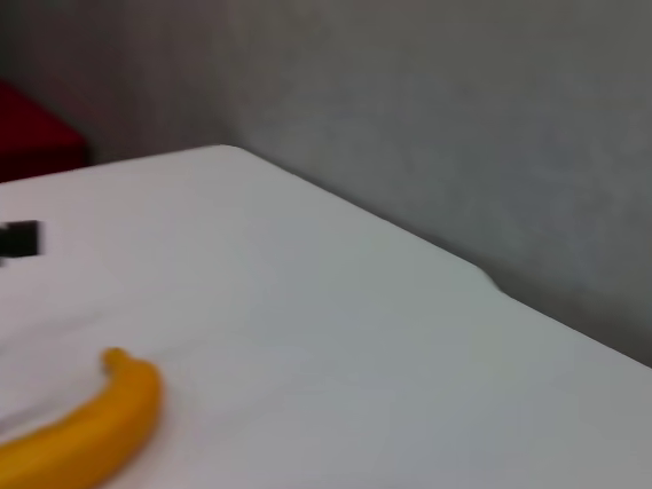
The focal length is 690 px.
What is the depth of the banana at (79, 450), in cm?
38.4
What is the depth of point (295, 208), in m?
0.766
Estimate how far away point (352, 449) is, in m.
0.442
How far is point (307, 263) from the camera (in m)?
0.656
